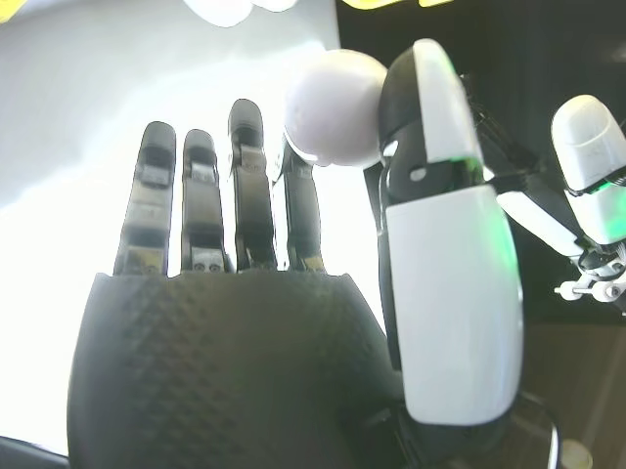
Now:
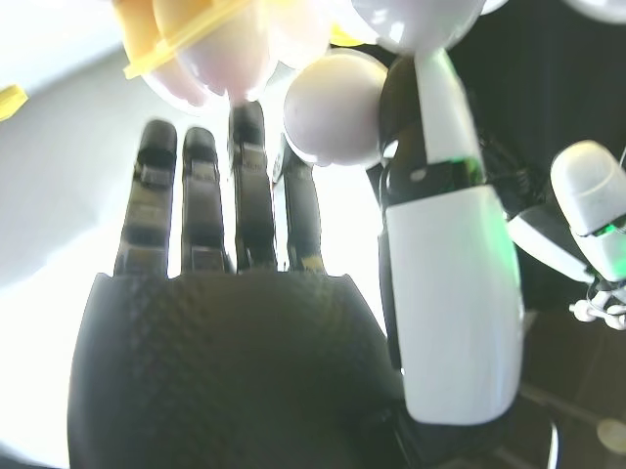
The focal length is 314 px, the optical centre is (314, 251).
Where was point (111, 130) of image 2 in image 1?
[102, 73]
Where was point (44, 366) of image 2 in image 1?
out of view
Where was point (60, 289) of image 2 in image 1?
[24, 236]
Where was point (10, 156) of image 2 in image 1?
out of view
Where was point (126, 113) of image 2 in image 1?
[120, 59]
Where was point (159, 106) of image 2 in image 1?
[155, 58]
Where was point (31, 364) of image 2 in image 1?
out of view
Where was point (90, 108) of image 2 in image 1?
[82, 47]
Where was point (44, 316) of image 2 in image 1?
[3, 264]
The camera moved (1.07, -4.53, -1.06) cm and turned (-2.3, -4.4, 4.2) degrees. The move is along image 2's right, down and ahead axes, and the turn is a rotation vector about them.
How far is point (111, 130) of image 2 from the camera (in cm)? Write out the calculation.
Match in image 1: (102, 73)
Lens distortion: too large to triangulate
Estimated depth ≈ 30.2 cm
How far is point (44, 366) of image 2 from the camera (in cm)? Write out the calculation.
Match in image 1: out of view, so can't triangulate
Estimated depth ≈ 31.4 cm
